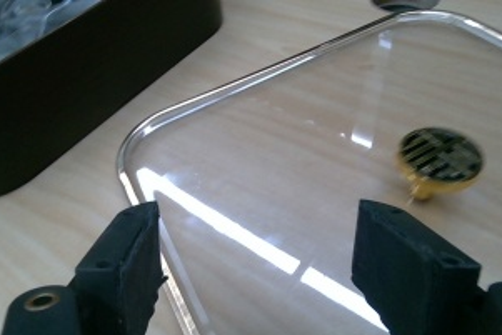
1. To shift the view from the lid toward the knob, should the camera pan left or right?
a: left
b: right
b
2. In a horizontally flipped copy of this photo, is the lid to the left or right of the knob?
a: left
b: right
b
